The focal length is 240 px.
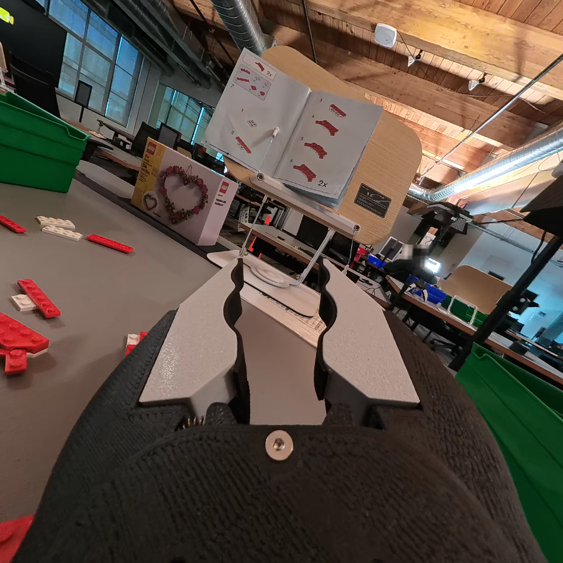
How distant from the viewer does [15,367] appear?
13.0 cm

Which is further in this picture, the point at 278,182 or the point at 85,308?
the point at 278,182

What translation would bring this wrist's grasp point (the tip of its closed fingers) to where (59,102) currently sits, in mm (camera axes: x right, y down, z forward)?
(-4358, -3499, 4482)

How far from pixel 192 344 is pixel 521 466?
273 millimetres

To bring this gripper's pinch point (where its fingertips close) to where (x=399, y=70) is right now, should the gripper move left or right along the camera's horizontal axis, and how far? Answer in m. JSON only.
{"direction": "right", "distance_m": 1.794}

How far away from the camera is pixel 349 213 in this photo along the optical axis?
0.44 m

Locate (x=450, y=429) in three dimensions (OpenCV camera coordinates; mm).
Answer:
(40, 35, 56)

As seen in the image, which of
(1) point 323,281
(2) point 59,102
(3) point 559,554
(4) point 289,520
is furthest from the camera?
(2) point 59,102

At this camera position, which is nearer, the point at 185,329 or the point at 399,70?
the point at 185,329

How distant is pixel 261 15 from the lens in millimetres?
3943

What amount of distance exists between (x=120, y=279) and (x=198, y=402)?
0.25 meters

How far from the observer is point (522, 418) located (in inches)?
7.96

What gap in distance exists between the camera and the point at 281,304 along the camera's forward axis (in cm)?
39.4

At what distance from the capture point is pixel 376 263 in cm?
382.4

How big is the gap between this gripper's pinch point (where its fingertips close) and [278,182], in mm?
279

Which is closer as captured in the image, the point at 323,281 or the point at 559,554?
the point at 323,281

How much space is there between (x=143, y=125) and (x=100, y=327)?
15.281 ft

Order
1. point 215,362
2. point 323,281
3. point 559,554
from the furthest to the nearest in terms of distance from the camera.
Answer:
point 559,554, point 323,281, point 215,362

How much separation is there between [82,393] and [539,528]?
1.014 ft

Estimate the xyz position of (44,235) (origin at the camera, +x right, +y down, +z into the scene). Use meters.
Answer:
(-0.265, -0.052, 0.264)

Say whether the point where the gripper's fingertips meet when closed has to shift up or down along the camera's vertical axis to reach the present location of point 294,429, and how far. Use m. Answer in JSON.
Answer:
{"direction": "down", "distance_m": 0.047}

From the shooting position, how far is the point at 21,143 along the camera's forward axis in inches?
12.47

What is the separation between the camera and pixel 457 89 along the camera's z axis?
11.170 feet

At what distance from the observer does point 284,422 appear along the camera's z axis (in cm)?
18.9

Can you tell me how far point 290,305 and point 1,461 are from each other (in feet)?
1.08

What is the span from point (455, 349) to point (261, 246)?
12.397ft

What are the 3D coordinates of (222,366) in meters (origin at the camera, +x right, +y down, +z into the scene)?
(-0.018, 0.026, 0.071)
